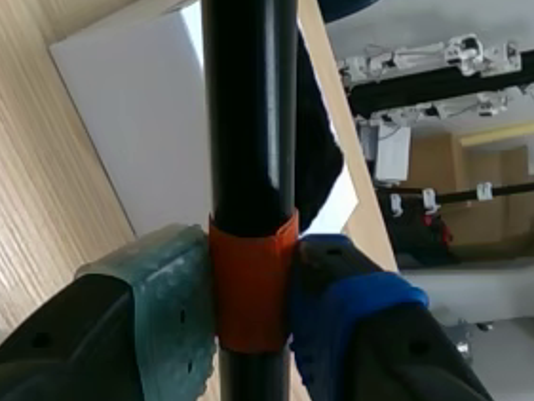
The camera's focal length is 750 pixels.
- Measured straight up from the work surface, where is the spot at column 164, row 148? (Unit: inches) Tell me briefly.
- Its height is 1.7 inches.
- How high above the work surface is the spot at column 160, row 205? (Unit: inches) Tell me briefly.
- It's 1.0 inches up.
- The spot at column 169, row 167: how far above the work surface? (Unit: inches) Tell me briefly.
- It's 1.6 inches up.
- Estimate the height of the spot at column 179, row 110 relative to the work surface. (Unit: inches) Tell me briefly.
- It's 2.4 inches up.
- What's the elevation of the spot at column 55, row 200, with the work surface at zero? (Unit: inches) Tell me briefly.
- It's 0.0 inches up.
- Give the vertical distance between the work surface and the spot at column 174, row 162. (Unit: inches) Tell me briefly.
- It's 1.8 inches up.
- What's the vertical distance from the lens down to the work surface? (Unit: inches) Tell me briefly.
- It's 10.3 inches up.
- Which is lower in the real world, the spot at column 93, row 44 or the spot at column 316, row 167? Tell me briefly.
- It's the spot at column 93, row 44.
